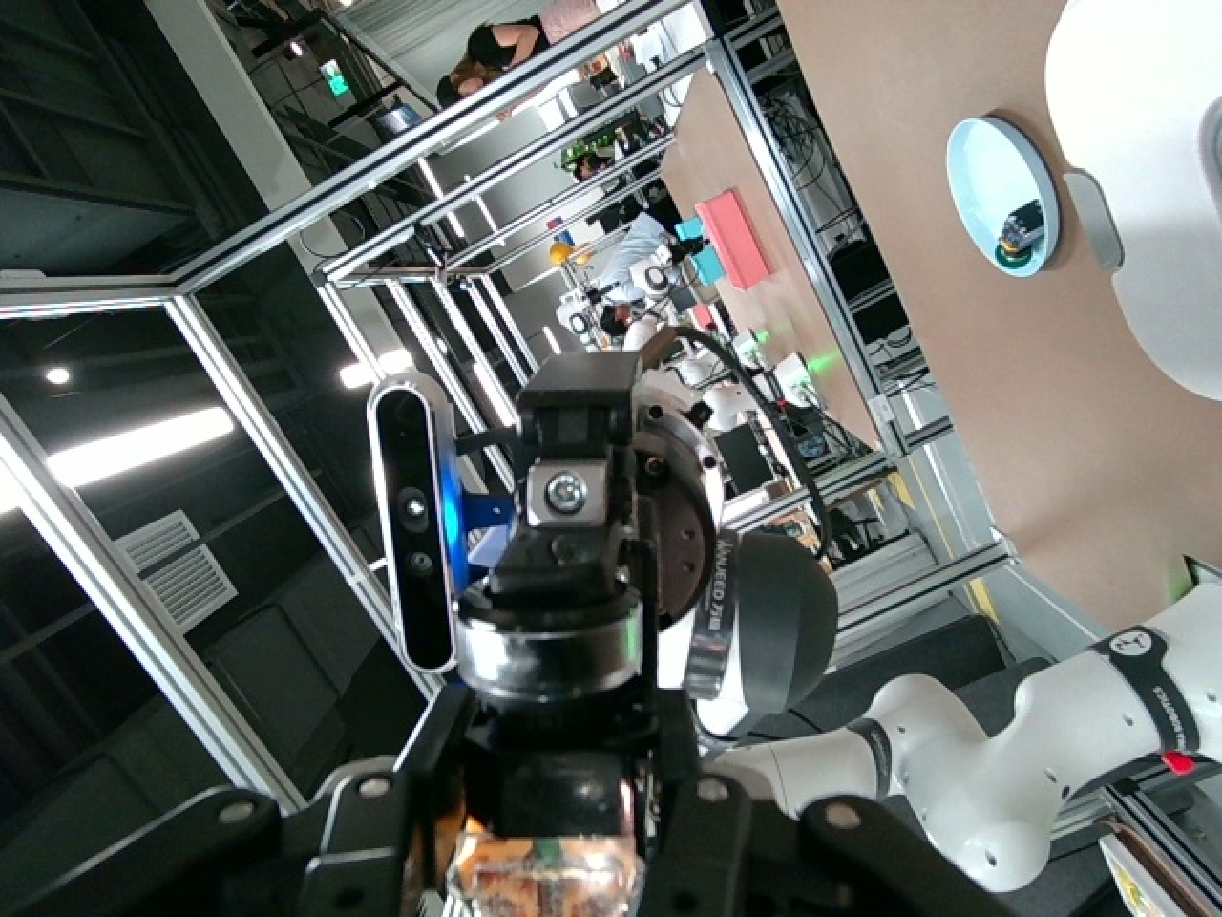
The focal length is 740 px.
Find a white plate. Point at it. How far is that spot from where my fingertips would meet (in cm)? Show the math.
Where the fingertips would meet: at (567, 730), depth ≈ 16.4 cm
White plate: at (995, 167), depth ≈ 77.6 cm
Forward = object depth - fingertip depth = 77.6 - 16.4 = 61.2 cm
Right of the fingertips ≈ 41.3 cm
Down from the fingertips ≈ -37.2 cm
Straight-line distance = √(forward² + right² + down²) = √(61.2² + 41.3² + (-37.2)²) = 82.7 cm
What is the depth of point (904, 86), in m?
0.928
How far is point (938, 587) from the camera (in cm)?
145.6
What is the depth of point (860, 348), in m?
1.985
